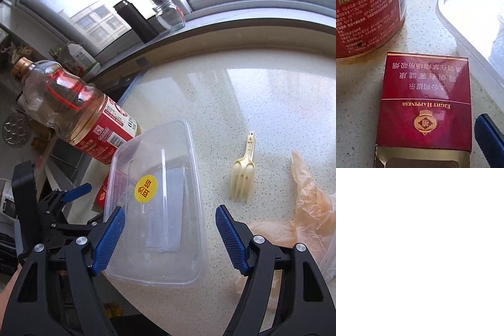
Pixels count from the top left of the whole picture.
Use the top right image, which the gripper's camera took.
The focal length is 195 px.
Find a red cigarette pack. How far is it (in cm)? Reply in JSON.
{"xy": [424, 109], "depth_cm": 10.3}
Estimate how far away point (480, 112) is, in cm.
13.0
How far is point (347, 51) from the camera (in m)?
0.13
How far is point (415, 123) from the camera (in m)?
0.10
